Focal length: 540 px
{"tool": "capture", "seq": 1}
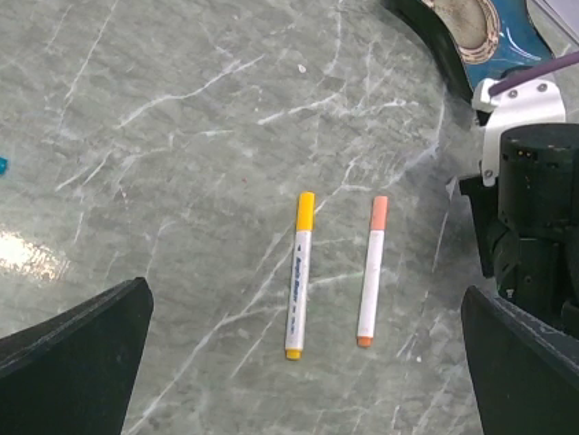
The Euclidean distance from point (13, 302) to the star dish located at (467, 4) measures 491 mm.
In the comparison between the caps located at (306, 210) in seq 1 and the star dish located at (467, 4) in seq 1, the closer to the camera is the caps.
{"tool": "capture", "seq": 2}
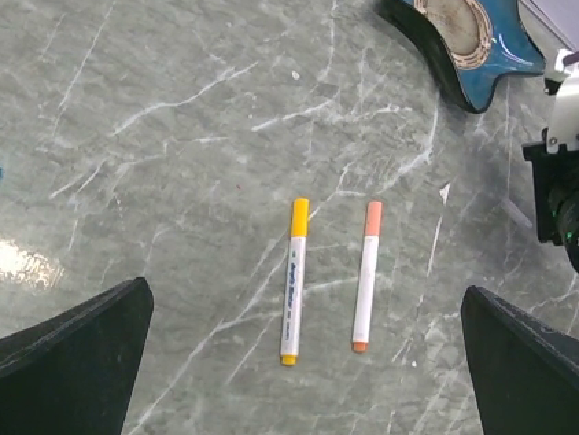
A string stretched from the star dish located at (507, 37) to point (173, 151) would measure 385 mm.
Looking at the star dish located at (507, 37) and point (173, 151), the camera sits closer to point (173, 151).
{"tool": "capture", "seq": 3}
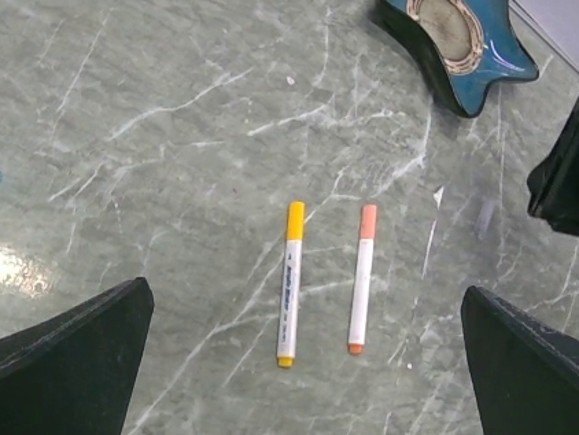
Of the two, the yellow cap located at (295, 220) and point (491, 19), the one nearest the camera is the yellow cap located at (295, 220).
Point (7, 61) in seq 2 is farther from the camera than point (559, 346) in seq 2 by 244 mm.
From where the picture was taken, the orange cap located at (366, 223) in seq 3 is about 445 mm away.
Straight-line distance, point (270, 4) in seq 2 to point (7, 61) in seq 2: 203 mm.
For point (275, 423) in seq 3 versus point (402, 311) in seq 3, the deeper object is point (402, 311) in seq 3.
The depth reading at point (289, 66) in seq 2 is 440 mm.
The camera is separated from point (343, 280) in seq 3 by 427 mm.
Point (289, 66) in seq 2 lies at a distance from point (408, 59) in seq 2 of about 134 mm.
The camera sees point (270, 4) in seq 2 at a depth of 443 mm.
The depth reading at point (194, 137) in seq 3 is 393 mm.
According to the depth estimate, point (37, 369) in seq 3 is 94 mm from the camera.
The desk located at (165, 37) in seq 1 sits 387 mm from the camera.
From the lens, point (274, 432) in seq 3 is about 370 mm away.
